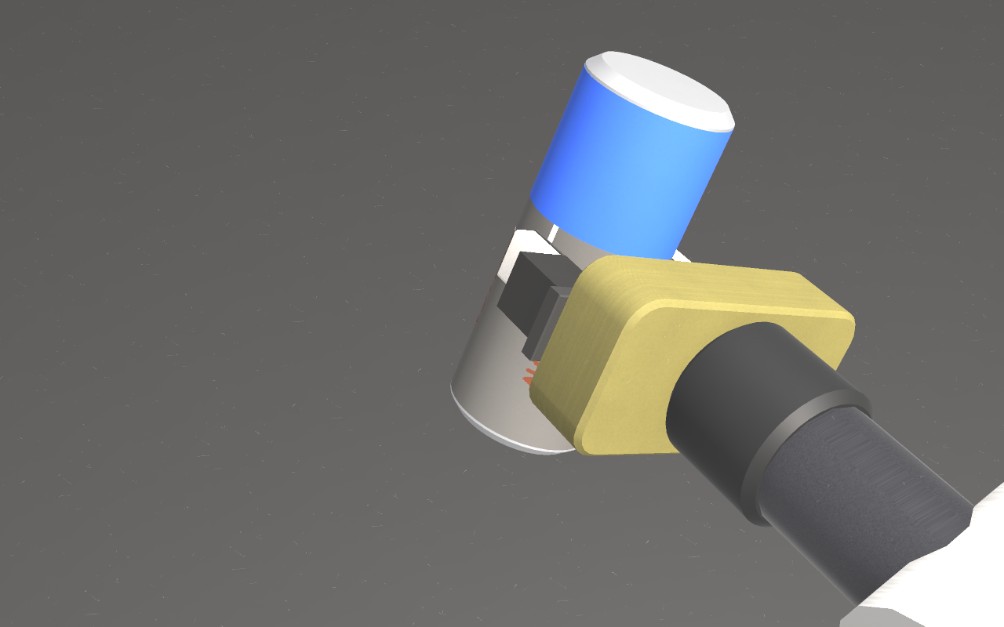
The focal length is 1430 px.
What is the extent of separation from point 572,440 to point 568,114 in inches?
4.40

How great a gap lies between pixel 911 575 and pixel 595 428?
102 millimetres

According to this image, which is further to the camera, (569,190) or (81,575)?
(81,575)

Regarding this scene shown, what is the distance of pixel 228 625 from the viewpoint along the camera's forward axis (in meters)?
1.465

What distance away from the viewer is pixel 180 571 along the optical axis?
150.4 centimetres

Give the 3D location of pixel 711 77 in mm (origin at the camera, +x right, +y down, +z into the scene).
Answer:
(301, -339, 2049)

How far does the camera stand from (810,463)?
389 mm

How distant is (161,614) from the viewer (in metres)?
1.471

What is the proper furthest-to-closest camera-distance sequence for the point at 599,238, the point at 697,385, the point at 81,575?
the point at 81,575 > the point at 599,238 > the point at 697,385

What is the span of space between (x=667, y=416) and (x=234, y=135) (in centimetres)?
159.0

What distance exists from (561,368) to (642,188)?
70 mm

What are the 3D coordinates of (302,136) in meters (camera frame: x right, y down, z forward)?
(-0.271, -0.240, 1.941)

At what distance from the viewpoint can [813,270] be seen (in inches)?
71.31

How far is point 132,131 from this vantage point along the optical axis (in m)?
1.937

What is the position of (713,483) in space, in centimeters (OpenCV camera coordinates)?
(6.2, 5.0, 41.9)

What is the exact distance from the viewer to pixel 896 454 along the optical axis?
1.270 ft

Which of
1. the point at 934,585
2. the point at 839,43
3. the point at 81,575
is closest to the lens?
the point at 934,585

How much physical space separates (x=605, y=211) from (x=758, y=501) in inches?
4.24

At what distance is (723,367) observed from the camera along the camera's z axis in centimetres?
41.3

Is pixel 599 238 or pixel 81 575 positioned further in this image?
pixel 81 575

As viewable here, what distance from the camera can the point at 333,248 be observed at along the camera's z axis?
181.0cm

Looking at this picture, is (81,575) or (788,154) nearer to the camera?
(81,575)

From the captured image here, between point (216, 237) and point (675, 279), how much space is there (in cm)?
145.6
